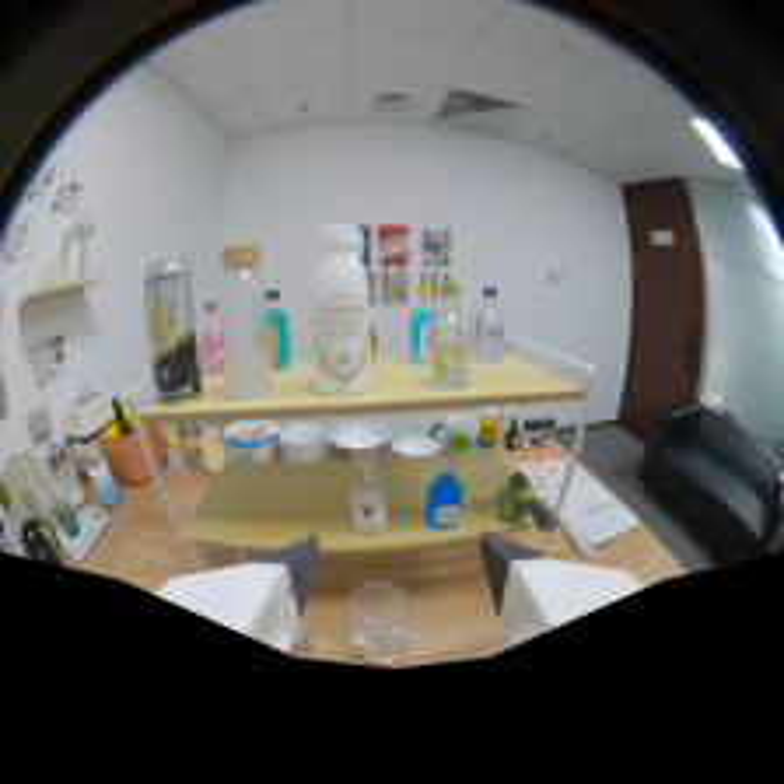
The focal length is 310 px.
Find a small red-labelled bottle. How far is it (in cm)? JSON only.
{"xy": [369, 505], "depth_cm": 30.8}
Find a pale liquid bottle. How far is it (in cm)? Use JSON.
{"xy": [449, 341], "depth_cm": 26.5}
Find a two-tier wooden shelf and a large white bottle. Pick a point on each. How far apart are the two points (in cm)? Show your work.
Two-tier wooden shelf: at (393, 397), depth ≈ 26.4 cm
Large white bottle: at (341, 309), depth ≈ 24.2 cm
Gap in the image plane ≈ 8.4 cm
Depth gap = 26.4 - 24.2 = 2.2 cm
Distance = √(gap in the image plane² + depth gap²) = √(8.4² + 2.2²) = 8.7 cm
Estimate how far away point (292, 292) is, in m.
1.909
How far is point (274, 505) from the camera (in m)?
0.369
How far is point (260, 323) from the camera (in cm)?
25.4
